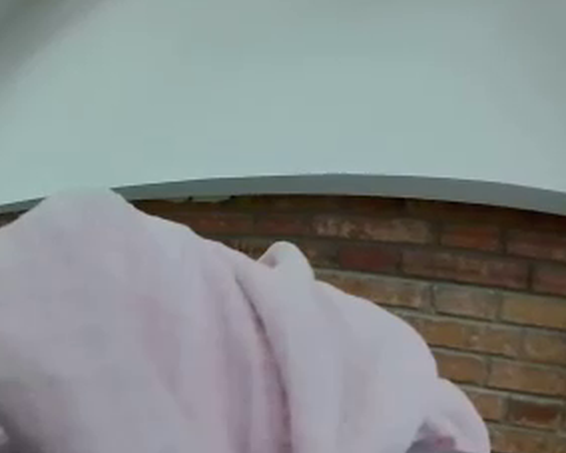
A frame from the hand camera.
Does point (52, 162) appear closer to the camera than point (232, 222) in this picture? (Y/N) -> N
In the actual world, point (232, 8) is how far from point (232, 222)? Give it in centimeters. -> Around 52.5 cm
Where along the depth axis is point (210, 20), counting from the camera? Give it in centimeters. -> Around 69.5 cm
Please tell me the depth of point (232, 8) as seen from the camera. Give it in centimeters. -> Around 68.0 cm
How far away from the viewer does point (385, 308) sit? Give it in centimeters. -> Around 54.6 cm
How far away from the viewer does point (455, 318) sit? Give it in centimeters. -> Around 50.6 cm
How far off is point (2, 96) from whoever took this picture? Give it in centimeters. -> Around 119.3 cm
